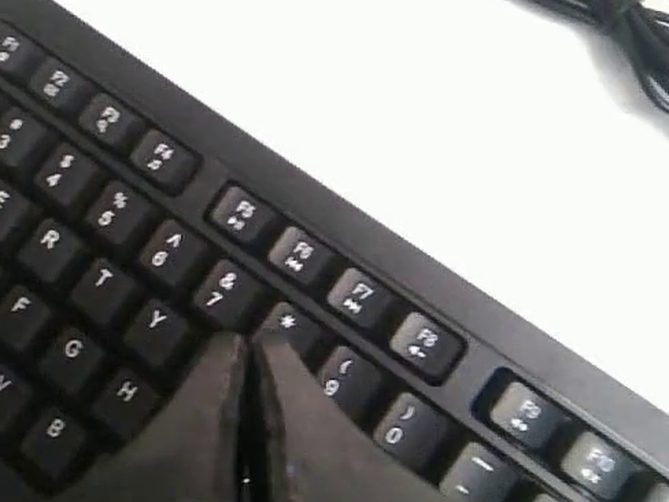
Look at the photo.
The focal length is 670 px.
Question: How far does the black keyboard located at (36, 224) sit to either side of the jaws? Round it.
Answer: 6 cm left, more or less.

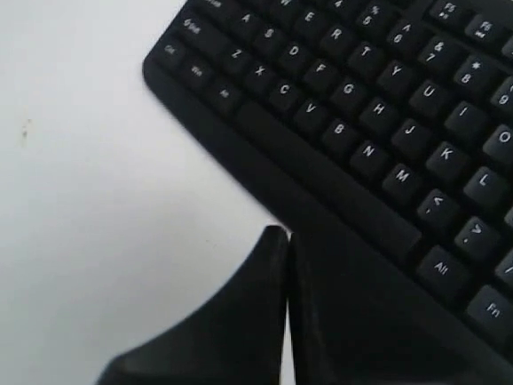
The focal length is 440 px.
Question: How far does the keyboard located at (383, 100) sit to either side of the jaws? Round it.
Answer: 5 cm right, more or less.

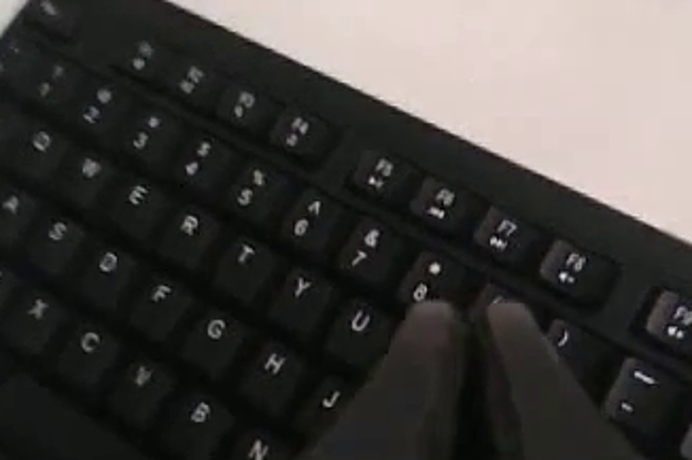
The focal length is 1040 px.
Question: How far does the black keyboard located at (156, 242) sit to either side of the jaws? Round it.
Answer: 8 cm left, more or less.

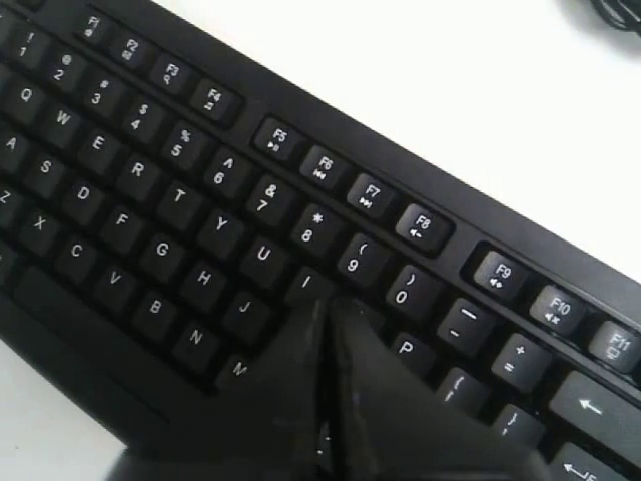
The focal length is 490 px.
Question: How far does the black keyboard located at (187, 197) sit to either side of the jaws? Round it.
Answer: 5 cm left, more or less.

